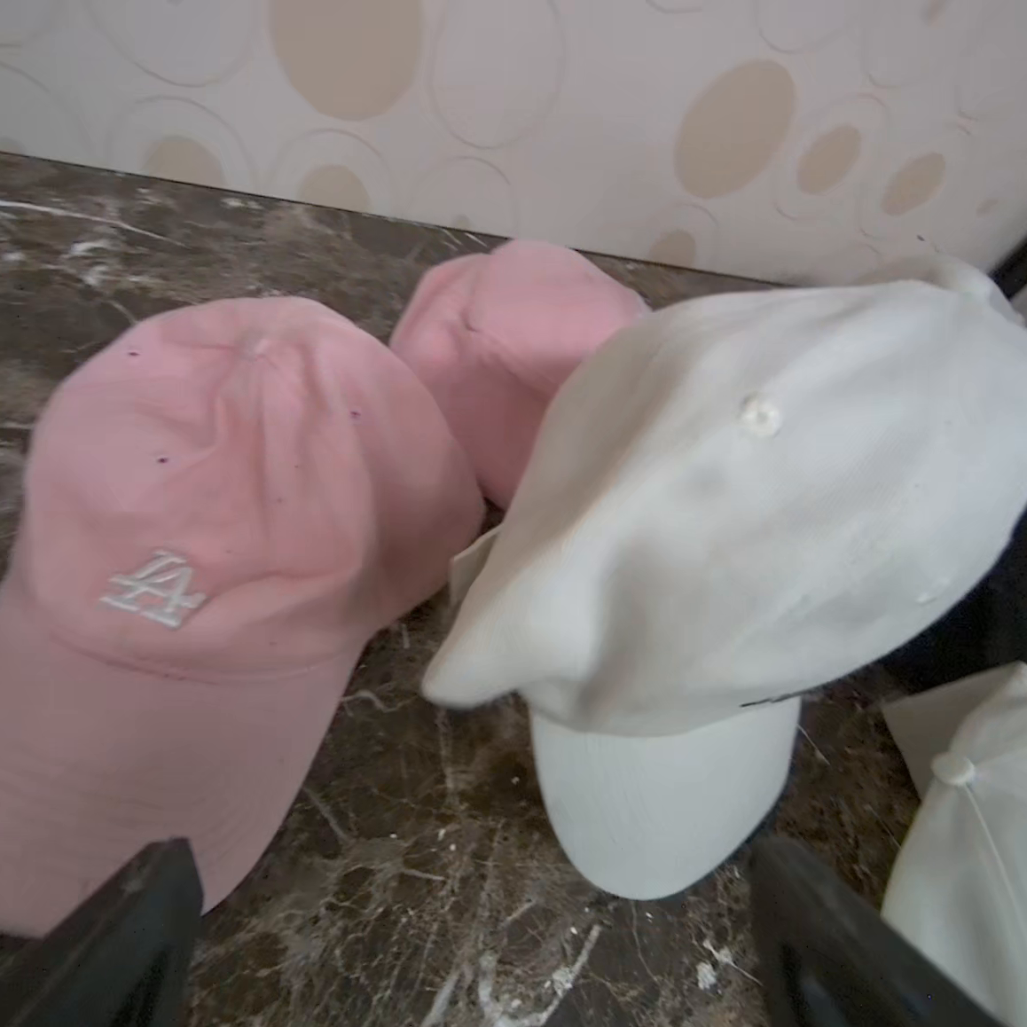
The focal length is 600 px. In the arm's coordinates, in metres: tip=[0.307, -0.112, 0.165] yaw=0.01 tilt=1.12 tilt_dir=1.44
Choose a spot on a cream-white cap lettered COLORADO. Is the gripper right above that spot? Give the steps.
Cream-white cap lettered COLORADO: at (786, 471)
Going straight down, the gripper lands at: (351, 938)
Offset right in the image: about 0.058 m
Offset up in the image: about 0.063 m
Image right, in the arm's axes = (cos(yaw), sin(yaw)) = (cos(0.01), sin(0.01)) = (1.000, 0.010)
Image up, in the arm's axes = (-sin(yaw), cos(yaw)) = (-0.010, 1.000)
Move = offset right * image right + offset up * image up = 0.058 * (1.000, 0.010) + 0.063 * (-0.010, 1.000) = (0.057, 0.064) m
New position = tip + move = (0.307, -0.112) + (0.057, 0.064) = (0.364, -0.048) m
Distance to move = sqrt(0.057^2 + 0.064^2) = 0.086 m
Lined up (within 0.02 m)? 0.086 >= 0.02, so no
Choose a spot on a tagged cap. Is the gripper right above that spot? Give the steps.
Tagged cap: at (254, 500)
Going straight down, the gripper lands at: (351, 938)
Offset right in the image: about -0.062 m
Offset up in the image: about 0.135 m
Image right, in the arm's axes = (cos(yaw), sin(yaw)) = (cos(0.01), sin(0.01)) = (1.000, 0.010)
Image up, in the arm's axes = (-sin(yaw), cos(yaw)) = (-0.010, 1.000)
Move = offset right * image right + offset up * image up = -0.062 * (1.000, 0.010) + 0.135 * (-0.010, 1.000) = (-0.063, 0.134) m
New position = tip + move = (0.307, -0.112) + (-0.063, 0.134) = (0.244, 0.022) m
Distance to move = sqrt((-0.063)^2 + 0.134^2) = 0.148 m
Lined up (within 0.02 m)? 0.148 >= 0.02, so no
